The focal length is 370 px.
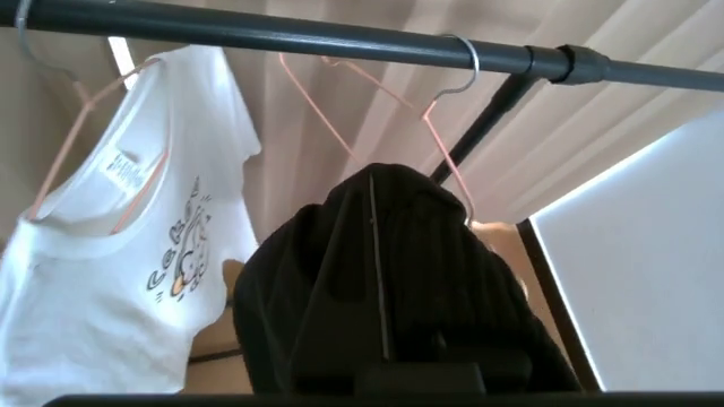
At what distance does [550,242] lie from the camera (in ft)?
5.297

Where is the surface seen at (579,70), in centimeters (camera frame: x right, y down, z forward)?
(19.2, -11.5, 32.1)

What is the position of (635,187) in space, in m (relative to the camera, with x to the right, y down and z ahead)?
(0.932, -0.053, 1.245)

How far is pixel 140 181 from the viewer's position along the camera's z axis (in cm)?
39.3

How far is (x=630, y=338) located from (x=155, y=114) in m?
1.576

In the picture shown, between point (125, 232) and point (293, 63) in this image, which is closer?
point (125, 232)

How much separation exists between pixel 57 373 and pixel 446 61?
42.1 cm

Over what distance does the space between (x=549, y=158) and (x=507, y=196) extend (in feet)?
0.882

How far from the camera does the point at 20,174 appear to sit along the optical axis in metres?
0.680

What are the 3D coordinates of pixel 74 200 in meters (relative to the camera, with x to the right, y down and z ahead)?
(-0.233, -0.002, 0.300)

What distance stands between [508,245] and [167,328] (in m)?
1.511

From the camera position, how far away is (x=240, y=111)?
1.939 feet

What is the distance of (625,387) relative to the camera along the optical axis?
131.9 centimetres

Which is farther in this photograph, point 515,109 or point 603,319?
point 603,319

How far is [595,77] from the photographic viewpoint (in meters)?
0.332

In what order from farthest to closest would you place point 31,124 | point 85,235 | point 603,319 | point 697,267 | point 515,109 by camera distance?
point 603,319 → point 697,267 → point 515,109 → point 31,124 → point 85,235

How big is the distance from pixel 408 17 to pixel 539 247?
4.613 ft

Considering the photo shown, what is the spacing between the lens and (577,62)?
31.7 cm

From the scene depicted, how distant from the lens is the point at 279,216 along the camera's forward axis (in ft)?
3.870

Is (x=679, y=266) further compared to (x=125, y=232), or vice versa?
(x=679, y=266)

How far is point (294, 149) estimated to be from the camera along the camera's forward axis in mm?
860

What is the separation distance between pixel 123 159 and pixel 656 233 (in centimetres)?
145.5

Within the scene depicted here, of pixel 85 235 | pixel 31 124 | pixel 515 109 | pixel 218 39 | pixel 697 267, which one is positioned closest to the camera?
pixel 218 39
